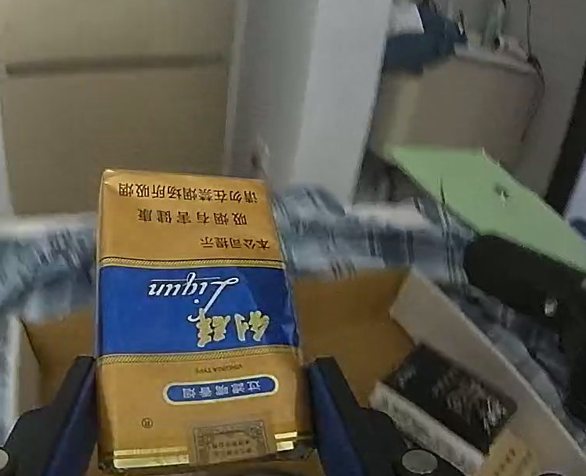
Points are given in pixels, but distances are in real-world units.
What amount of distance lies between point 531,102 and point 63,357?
1913mm

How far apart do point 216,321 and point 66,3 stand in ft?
3.13

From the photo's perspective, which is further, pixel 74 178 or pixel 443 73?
pixel 443 73

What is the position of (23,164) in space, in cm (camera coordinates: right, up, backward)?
(-59.1, 16.9, -94.1)

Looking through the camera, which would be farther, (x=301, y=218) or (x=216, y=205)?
(x=301, y=218)

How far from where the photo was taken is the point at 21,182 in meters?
0.96

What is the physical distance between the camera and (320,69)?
4.116ft

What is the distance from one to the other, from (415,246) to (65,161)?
2.883 ft

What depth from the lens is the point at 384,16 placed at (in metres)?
1.25

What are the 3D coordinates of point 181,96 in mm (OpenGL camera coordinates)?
(-244, 321, -1033)

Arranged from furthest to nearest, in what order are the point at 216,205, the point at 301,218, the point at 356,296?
the point at 301,218
the point at 356,296
the point at 216,205

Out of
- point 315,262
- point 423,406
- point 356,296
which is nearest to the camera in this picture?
point 423,406

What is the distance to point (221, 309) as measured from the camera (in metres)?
0.12

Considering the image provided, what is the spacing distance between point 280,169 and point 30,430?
140.3 cm

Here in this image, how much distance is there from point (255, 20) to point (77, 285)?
4.539ft

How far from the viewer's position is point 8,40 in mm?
791

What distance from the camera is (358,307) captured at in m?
0.30

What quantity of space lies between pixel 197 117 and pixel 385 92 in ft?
2.17

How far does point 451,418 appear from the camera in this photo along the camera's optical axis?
0.645ft

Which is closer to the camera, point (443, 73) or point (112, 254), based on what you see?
point (112, 254)

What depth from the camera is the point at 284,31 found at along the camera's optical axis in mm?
1321

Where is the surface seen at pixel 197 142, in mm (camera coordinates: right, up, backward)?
(-223, 227, -1116)

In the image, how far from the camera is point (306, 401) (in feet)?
0.36
